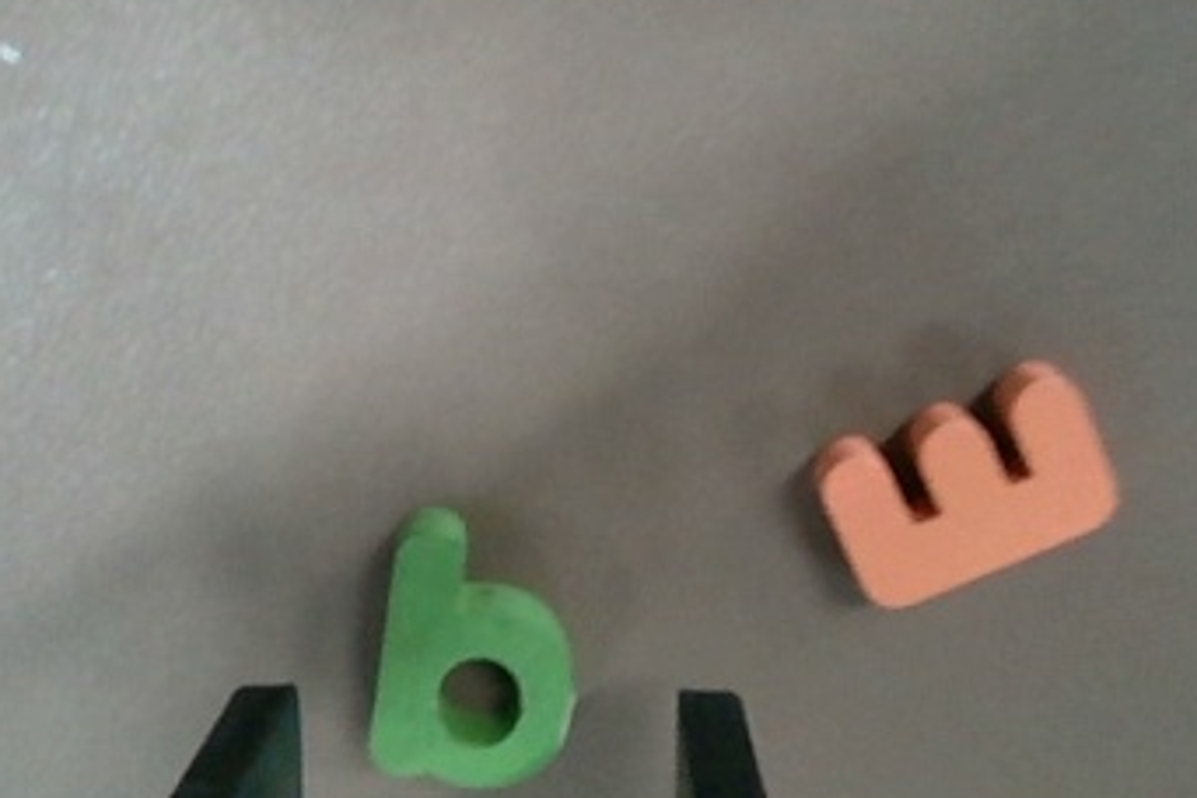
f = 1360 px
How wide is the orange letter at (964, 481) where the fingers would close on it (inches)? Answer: The orange letter at (964, 481): about 0.8 in.
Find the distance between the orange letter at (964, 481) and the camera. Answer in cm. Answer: I'd say 15.9 cm.
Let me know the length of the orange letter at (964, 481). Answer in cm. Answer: Approximately 3.3 cm.
